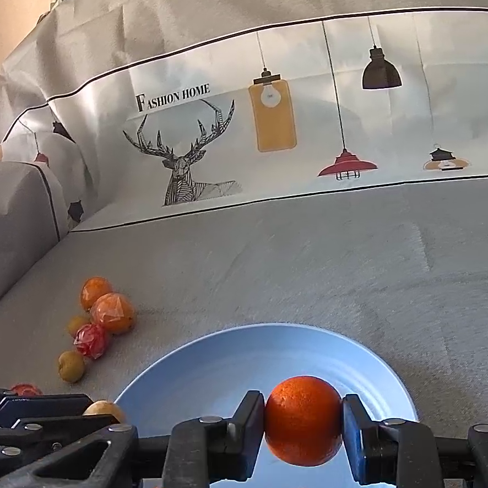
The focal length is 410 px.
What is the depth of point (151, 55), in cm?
53.2
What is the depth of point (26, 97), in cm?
55.4
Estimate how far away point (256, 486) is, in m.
0.219
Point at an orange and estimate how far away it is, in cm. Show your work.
Pixel: (303, 419)
Edge pixels: (302, 375), (302, 466)
Span in pixels = 466 - 375 = 91 px
Physical span ≈ 3.2 cm
Distance from the camera = focal length · physical span / span in pixels = 410 · 3.2 / 91 = 14.4 cm
